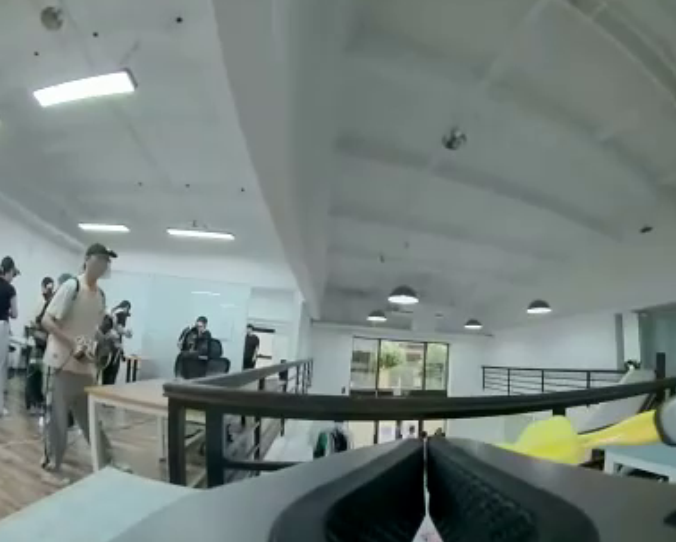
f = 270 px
Does the camera see the spot at pixel <473, 192> from a shorter distance than the spot at pixel <360, 271>? Answer yes or no.

Yes.

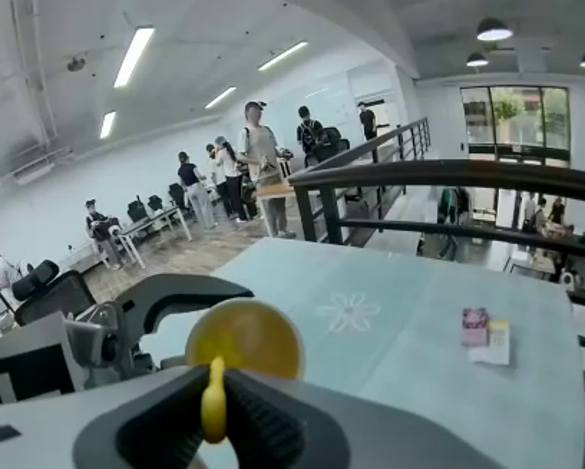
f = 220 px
Does the camera see the spot at pixel <212, 297> from a shorter distance than the spot at pixel <317, 307>? Answer yes or no.

Yes.

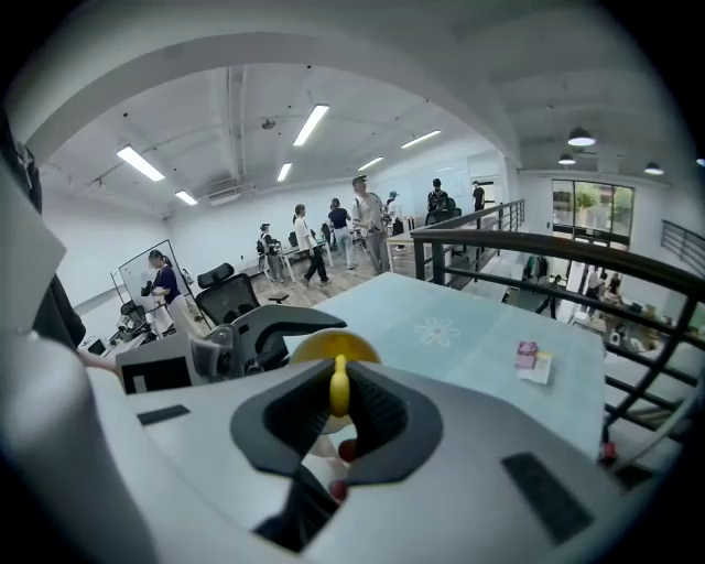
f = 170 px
Does the camera see the spot at pixel <229, 156> from a shorter distance than the spot at pixel <451, 323>? Answer yes or no.

No.

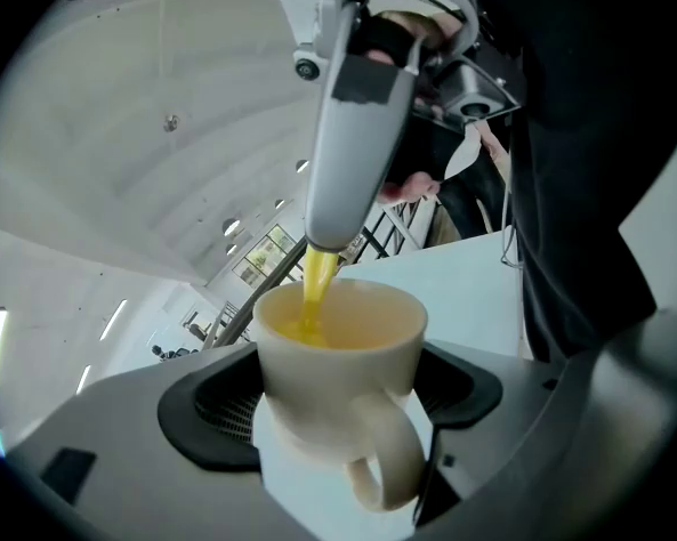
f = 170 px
Does the camera see the spot at pixel <240, 206> from a shorter distance than the spot at pixel <324, 203>? Answer yes or no.

No.

